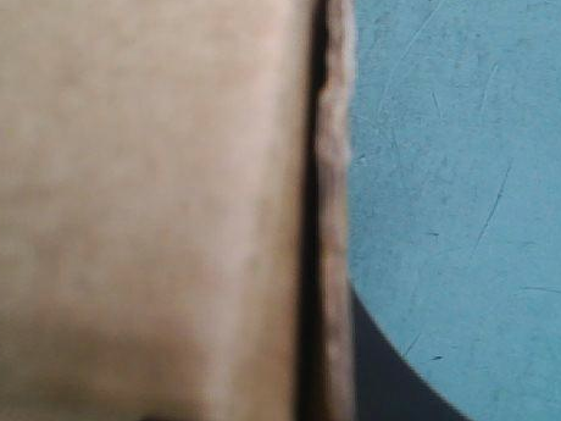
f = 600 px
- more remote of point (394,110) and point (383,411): point (394,110)
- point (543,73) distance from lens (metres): 0.297
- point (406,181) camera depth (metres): 0.289
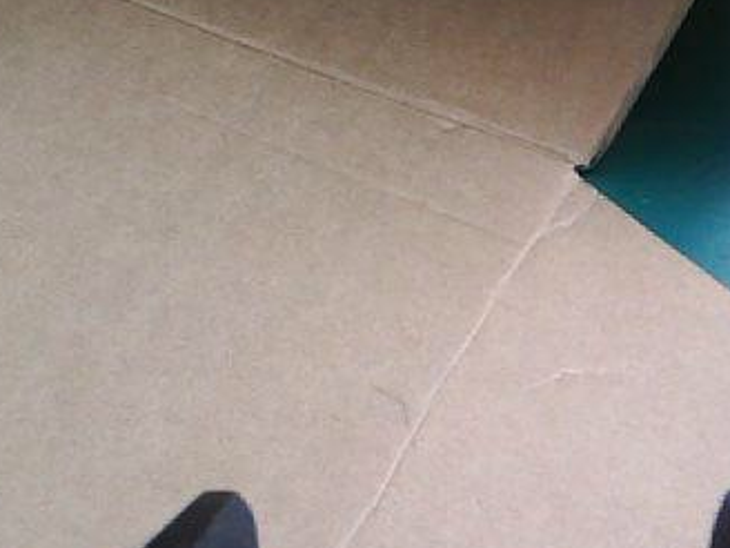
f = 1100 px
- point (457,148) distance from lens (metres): 0.303
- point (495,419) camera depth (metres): 0.260
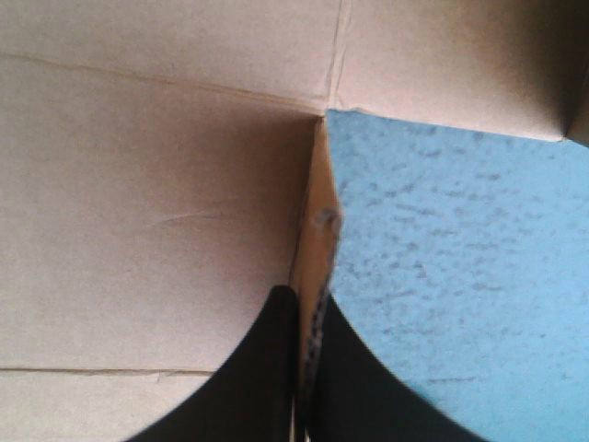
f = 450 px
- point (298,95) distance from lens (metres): 0.145
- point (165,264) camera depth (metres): 0.155
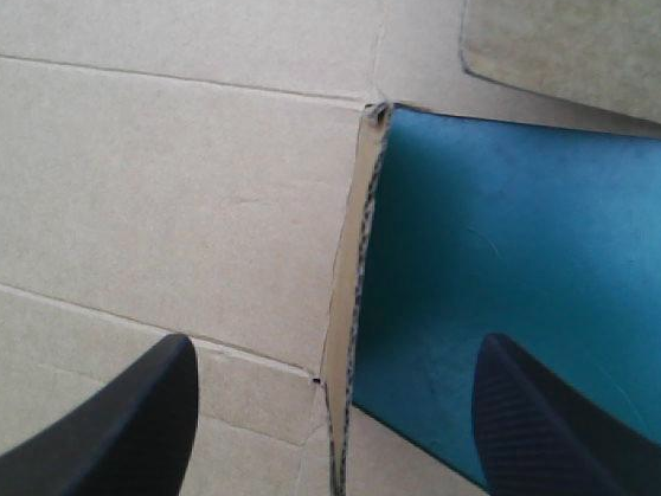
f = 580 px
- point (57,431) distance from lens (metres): 0.083
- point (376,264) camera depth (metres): 0.205
